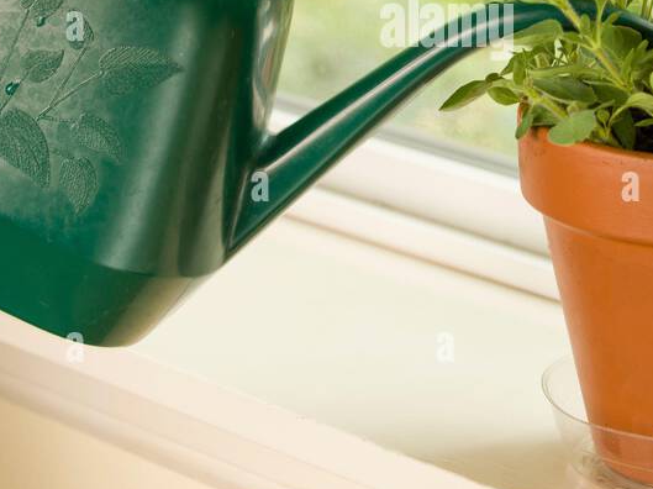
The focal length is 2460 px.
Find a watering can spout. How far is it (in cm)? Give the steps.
Pixel: (383, 96)
Opposite edges: (248, 179), (589, 0)
Apparent span = √((589 - 248)² + (179 - 0)²) = 385 px
True span ≈ 13.8 cm
Distance from the camera = focal length × true span / apparent span = 2460 × 13.8 / 385 = 88.2 cm
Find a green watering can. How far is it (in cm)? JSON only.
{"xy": [94, 73], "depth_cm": 83.8}
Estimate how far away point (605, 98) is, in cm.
90.0
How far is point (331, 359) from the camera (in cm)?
108.6
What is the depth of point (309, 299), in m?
1.154
